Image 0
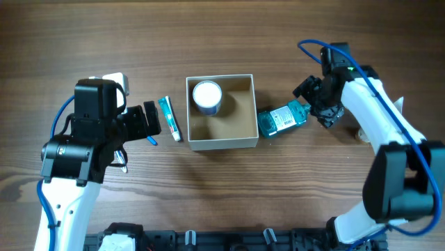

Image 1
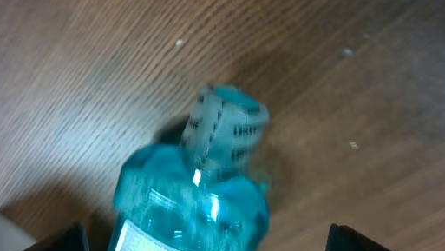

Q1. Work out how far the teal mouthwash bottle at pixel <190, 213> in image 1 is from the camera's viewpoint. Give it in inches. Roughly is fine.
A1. 5

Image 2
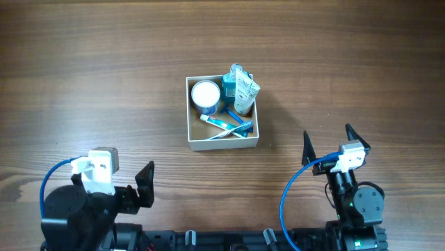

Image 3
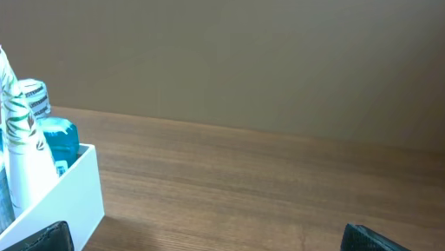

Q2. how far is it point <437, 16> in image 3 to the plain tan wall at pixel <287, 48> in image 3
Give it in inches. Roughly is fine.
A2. 10

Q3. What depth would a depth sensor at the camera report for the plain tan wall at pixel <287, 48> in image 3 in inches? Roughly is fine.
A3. 22

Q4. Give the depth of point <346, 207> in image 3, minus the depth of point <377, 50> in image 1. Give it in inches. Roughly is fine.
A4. 11

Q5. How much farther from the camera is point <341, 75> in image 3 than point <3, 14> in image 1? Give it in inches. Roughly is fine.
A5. 16

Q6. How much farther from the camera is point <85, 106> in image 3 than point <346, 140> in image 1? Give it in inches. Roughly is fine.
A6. 20

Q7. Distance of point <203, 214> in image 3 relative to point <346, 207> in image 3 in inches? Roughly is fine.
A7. 8

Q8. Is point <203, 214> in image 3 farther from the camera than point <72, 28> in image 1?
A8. yes

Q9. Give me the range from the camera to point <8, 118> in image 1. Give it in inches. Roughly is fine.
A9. 7

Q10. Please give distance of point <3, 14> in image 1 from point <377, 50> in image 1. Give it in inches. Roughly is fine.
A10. 7

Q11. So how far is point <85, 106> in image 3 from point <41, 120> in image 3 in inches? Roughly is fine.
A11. 16

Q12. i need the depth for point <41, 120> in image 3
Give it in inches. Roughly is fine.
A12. 11

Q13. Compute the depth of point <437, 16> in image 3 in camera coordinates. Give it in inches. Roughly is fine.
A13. 20

